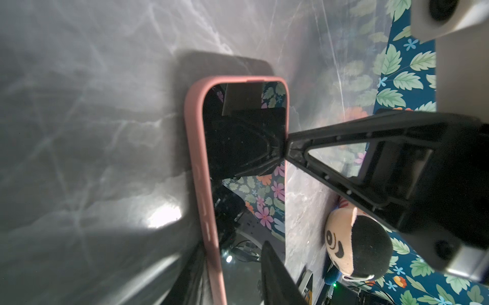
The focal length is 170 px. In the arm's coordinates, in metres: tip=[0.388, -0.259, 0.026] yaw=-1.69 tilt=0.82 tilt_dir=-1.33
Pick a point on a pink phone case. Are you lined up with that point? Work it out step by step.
Pink phone case: at (199, 89)
Spot straight below the gripper: (230, 250)
Offset right in the picture ≈ -0.016 m
Offset up in the picture ≈ 0.079 m
Picture right, in the arm's axes = (cos(yaw), sin(yaw)) = (cos(-1.69), sin(-1.69)) = (-0.119, -0.993)
Picture up, in the arm's axes = (-sin(yaw), cos(yaw)) = (0.993, -0.119)
Move = offset right × picture right + offset up × picture up = -0.016 × (-0.119, -0.993) + 0.079 × (0.993, -0.119) = (0.080, 0.006) m
Goal = tip + move = (0.388, -0.259) + (0.080, 0.006) = (0.468, -0.253) m
Distance to move = √(0.080² + 0.006²) = 0.080 m
Lined up (within 0.02 m)? 0.080 ≥ 0.02, so no
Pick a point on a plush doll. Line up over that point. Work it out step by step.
Plush doll: at (359, 244)
Spot straight below the gripper: (230, 250)
Offset right in the picture ≈ 0.239 m
Offset up in the picture ≈ -0.110 m, ignoring height (the point only appears above the landing spot because of the viewpoint)
Picture right, in the arm's axes = (cos(yaw), sin(yaw)) = (cos(-1.69), sin(-1.69)) = (-0.119, -0.993)
Picture up, in the arm's axes = (-sin(yaw), cos(yaw)) = (0.993, -0.119)
Move = offset right × picture right + offset up × picture up = 0.239 × (-0.119, -0.993) + (-0.110) × (0.993, -0.119) = (-0.138, -0.224) m
Goal = tip + move = (0.388, -0.259) + (-0.138, -0.224) = (0.250, -0.483) m
Distance to move = √((-0.138)² + (-0.224)²) = 0.263 m
Already lined up (within 0.02 m)? 0.263 ≥ 0.02, so no
